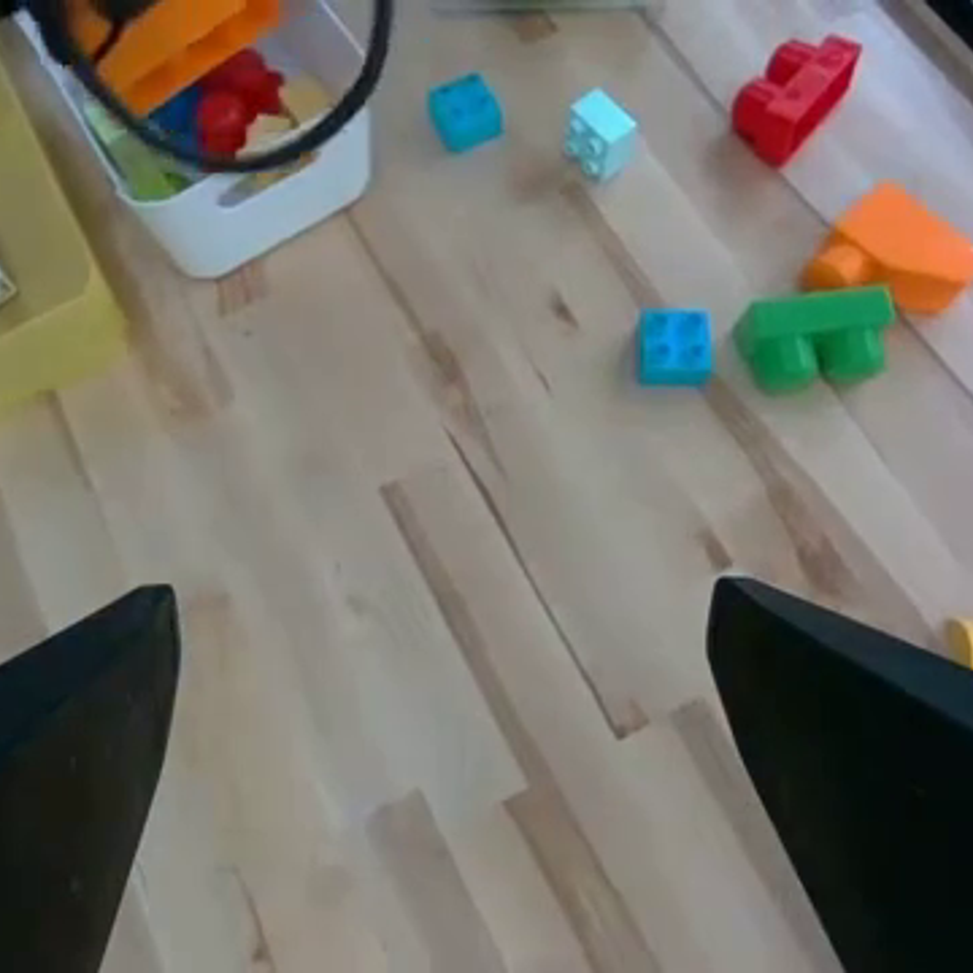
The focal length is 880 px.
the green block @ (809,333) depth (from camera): 408mm
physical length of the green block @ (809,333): 63mm
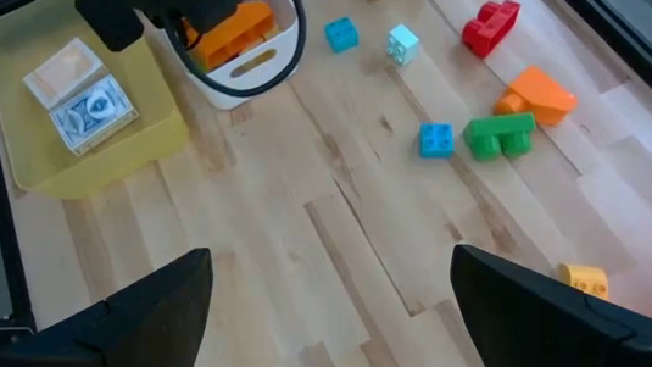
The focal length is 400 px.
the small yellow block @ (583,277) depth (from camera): 362mm
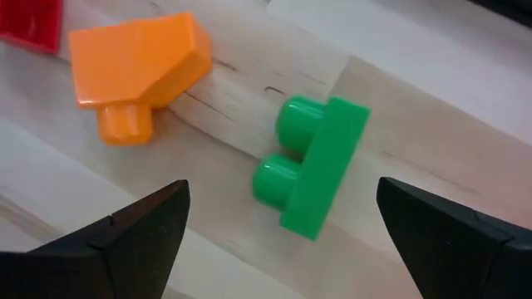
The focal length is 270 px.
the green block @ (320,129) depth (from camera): 124mm
